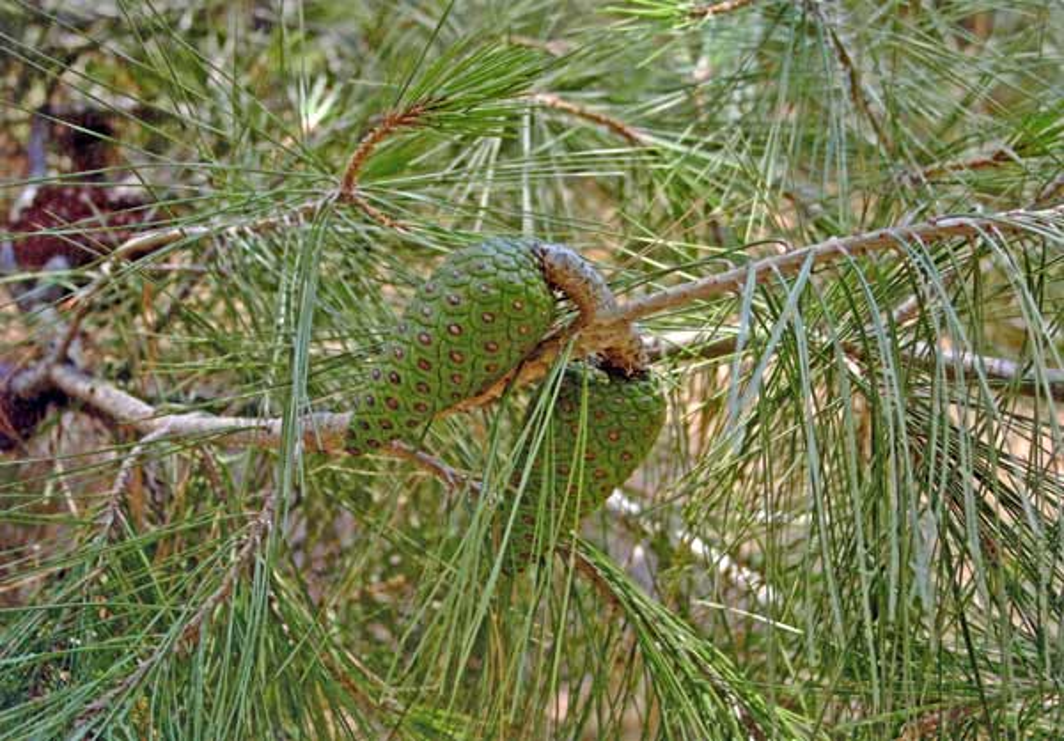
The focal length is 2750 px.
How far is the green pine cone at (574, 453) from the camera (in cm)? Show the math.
Endpoints: (575, 361), (520, 567)
Actual span ≈ 6.5 cm
Span in pixels = √((575 − 520)² + (567 − 361)²) = 213 px
Depth = focal length × actual span ÷ span in pixels = 2750 × 6.5 ÷ 213 = 83.9 cm
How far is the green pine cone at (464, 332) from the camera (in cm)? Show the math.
Endpoints: (537, 242), (352, 453)
Actual span ≈ 8.3 cm
Span in pixels = √((537 − 352)² + (453 − 242)²) = 281 px
Depth = focal length × actual span ÷ span in pixels = 2750 × 8.3 ÷ 281 = 81.2 cm
